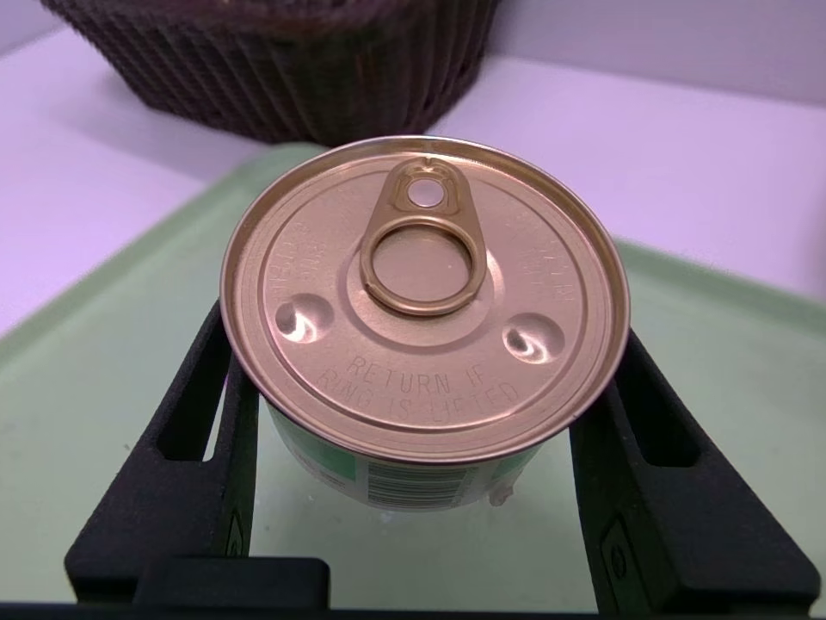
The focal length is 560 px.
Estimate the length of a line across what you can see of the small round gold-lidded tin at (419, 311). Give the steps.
Real span ≈ 6.8 cm
Edges: (282, 177), (549, 437)
Apparent span = √((549 − 282)² + (437 − 177)²) = 373 px
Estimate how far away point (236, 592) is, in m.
0.062
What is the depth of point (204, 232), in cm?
29.8
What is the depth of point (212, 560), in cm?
6.6
